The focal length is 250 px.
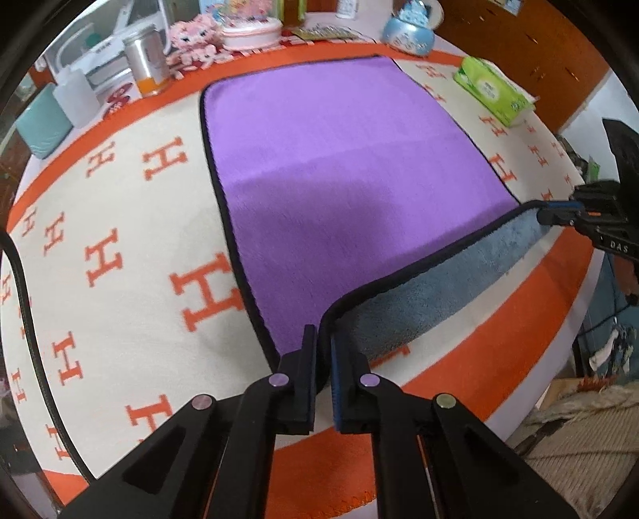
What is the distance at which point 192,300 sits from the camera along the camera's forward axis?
155 millimetres

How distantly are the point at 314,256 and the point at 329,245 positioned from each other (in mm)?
13

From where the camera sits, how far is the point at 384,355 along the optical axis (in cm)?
15.3

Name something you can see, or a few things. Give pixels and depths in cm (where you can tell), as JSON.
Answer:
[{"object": "metal can", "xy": [146, 60]}, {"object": "grey underside", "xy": [431, 296], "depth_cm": 14.5}, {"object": "purple towel", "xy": [340, 168], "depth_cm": 19.2}, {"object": "black cable", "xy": [24, 300]}]

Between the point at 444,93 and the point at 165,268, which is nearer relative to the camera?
the point at 165,268

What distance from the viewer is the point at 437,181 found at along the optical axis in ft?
0.659

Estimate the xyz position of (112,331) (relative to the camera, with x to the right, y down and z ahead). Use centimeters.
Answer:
(-16.4, 4.9, 13.9)

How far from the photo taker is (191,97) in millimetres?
220

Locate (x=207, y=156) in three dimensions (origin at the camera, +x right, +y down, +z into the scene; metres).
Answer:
(-0.099, -0.102, 0.188)

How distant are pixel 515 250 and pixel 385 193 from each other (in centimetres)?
13.9

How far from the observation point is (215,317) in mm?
153

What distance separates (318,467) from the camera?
5.04 inches

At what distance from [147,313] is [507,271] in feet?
1.015

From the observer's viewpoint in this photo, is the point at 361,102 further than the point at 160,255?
Yes

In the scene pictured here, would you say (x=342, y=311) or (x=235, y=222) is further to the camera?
(x=235, y=222)

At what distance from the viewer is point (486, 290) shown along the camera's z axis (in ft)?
0.579

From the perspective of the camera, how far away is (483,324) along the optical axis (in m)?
0.167

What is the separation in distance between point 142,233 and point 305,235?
137 mm
